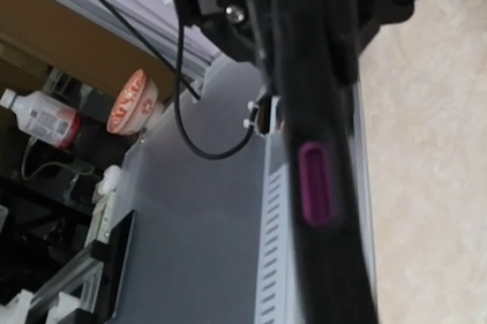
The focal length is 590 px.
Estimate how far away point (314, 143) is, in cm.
10.9
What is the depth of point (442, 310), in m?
0.319
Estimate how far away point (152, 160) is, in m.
0.858
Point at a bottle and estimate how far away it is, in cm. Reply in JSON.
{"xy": [45, 118], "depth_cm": 94.4}
